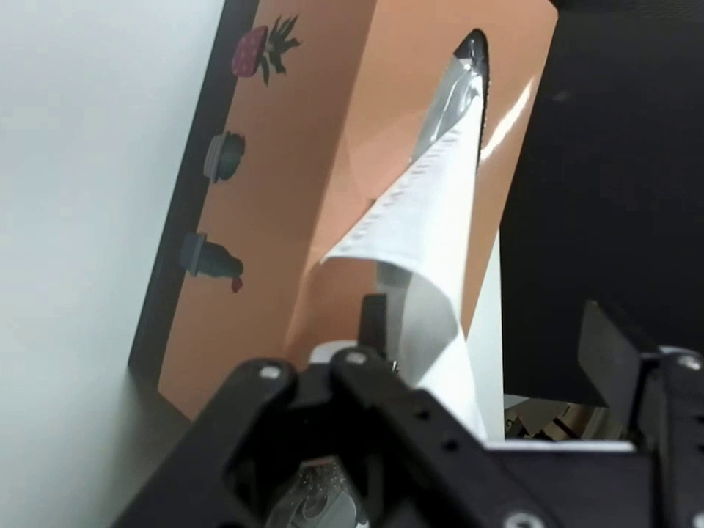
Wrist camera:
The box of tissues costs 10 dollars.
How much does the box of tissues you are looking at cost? 10 dollars
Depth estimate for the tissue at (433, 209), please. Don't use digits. Seventeen centimetres
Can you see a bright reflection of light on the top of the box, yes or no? Yes
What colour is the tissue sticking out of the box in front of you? The tissue is white.
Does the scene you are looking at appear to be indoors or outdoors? Indoors
